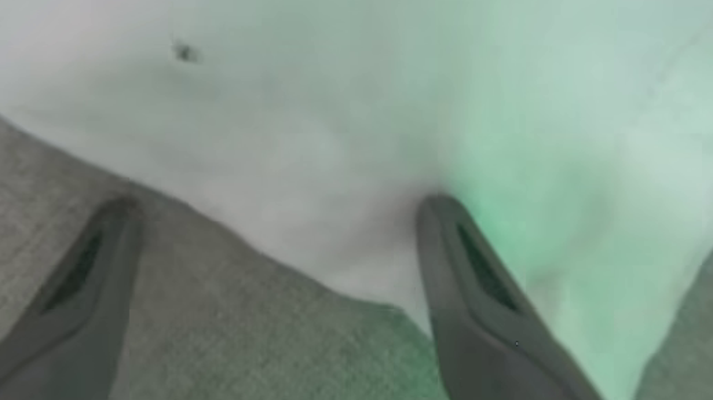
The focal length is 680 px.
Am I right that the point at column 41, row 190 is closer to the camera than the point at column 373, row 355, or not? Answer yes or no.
yes
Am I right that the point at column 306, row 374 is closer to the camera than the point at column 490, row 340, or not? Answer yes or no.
no
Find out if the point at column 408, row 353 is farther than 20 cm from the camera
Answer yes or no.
no
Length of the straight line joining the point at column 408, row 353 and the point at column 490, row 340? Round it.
5 cm
